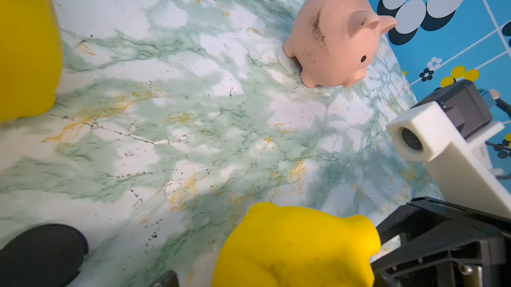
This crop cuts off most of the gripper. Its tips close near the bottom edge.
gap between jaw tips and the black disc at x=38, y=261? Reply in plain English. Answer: The straight-line distance between the gripper tips and the black disc at x=38, y=261 is 126 mm.
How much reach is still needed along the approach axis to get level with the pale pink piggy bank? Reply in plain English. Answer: Only counting the approach direction, the pale pink piggy bank is forward of the fingertip plane by 207 mm.
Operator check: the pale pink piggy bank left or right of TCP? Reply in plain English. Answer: Relative to my fingers, the pale pink piggy bank is on my right.
